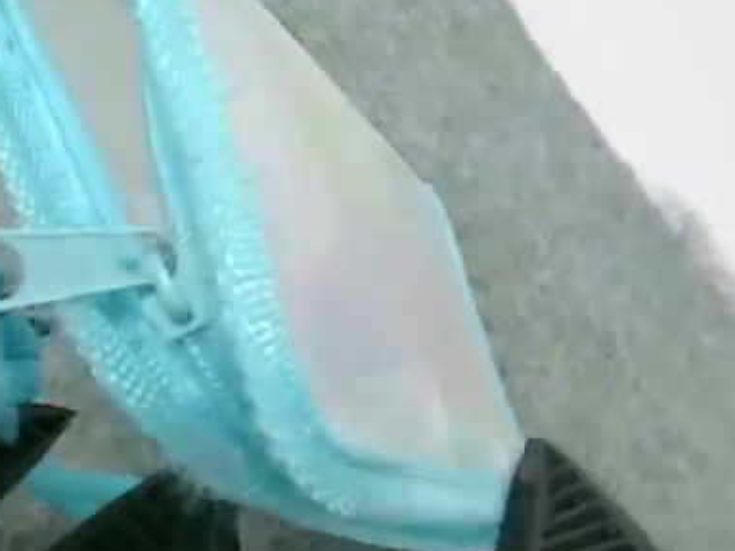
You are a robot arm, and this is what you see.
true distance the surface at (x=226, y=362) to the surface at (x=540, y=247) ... 11.0 inches.
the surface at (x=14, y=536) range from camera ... 7.8 inches.
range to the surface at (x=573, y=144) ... 16.8 inches.
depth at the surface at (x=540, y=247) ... 14.9 inches.
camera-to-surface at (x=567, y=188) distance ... 16.1 inches.
